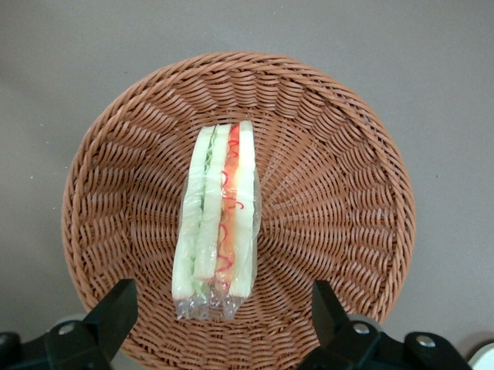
<question>How much farther forward along the gripper's pointing direction is the sandwich @ (219, 207) than the fingertips?</question>
<answer>Roughly 0.047 metres.</answer>
<question>How much farther forward along the gripper's pointing direction is the basket @ (340, 193) than the fingertips?</question>
<answer>Roughly 0.128 metres.</answer>
<question>To point the jaws dead-on at the basket @ (340, 193), how much should they move horizontally and vertically in the gripper's frame?</question>
<answer>0.100 metres to the right, 0.028 metres up.</answer>
<question>Lining up with the sandwich @ (219, 207) — what's the left/right and up/down move for the gripper?</question>
<answer>0.008 metres to the left, 0.032 metres up.</answer>
